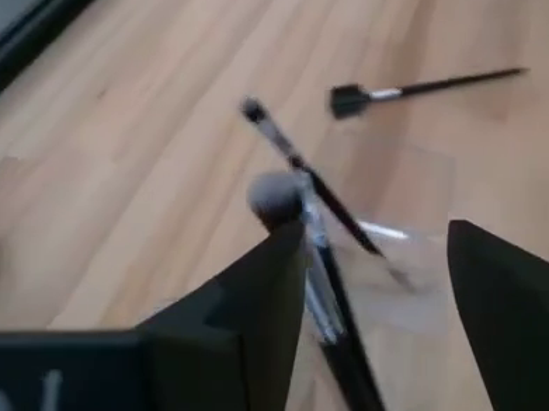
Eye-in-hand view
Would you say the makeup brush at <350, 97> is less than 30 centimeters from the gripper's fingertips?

Yes.

